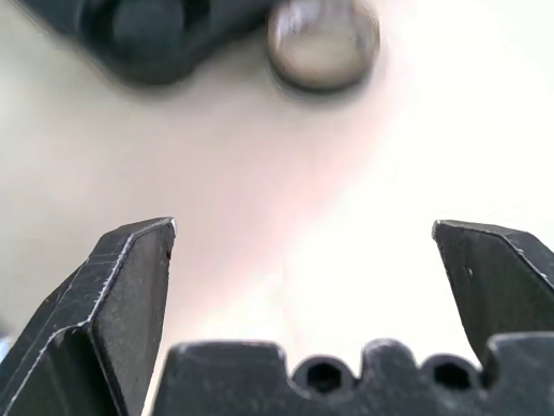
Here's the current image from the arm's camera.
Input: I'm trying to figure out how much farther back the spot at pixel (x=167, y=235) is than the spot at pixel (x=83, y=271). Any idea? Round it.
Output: 3 cm
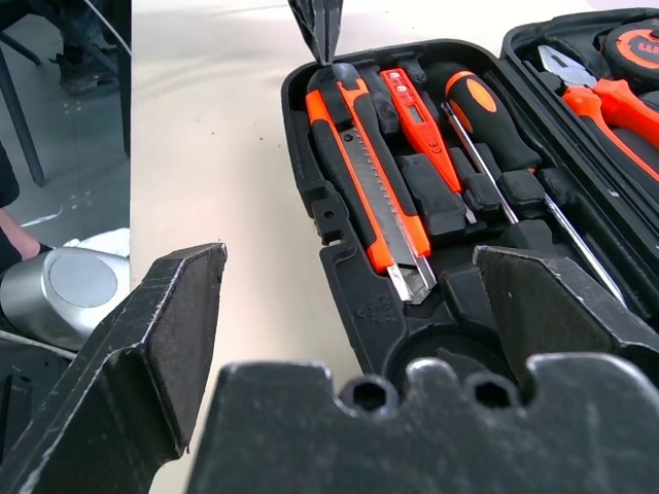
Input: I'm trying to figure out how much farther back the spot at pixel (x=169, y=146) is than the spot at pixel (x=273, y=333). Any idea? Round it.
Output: 7 cm
